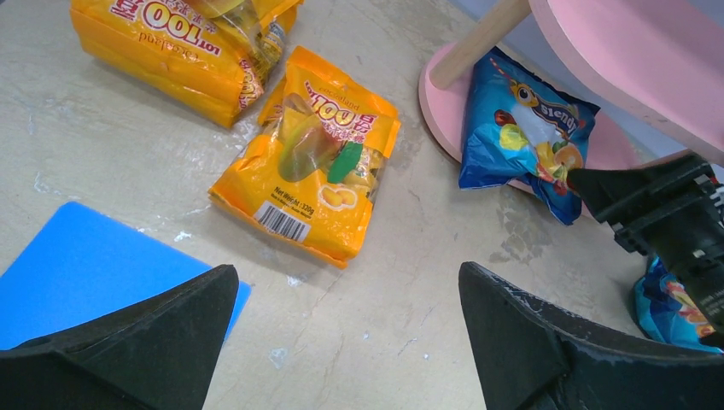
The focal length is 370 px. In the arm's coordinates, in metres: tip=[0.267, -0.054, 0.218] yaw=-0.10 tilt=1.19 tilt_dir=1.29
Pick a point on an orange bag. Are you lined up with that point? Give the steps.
Orange bag: pixel (297, 184)
Where the gripper would land if it went straight down: (263, 302)
Error right in the image ≈ 0.008 m
Error up in the image ≈ 0.090 m
Image right, in the arm's axes = (cos(yaw), sin(yaw)) = (cos(-0.10), sin(-0.10)) = (0.995, -0.100)
Image up, in the arm's axes = (-sin(yaw), cos(yaw)) = (0.100, 0.995)
Move = error right × image right + error up × image up = 0.008 × (0.995, -0.100) + 0.090 × (0.100, 0.995) = (0.017, 0.089) m
New position = tip + move = (0.267, -0.054) + (0.017, 0.089) = (0.284, 0.035) m
Length of the move = √(0.017² + 0.089²) = 0.091 m
Lined up (within 0.02 m)? 0.091 ≥ 0.02, so no
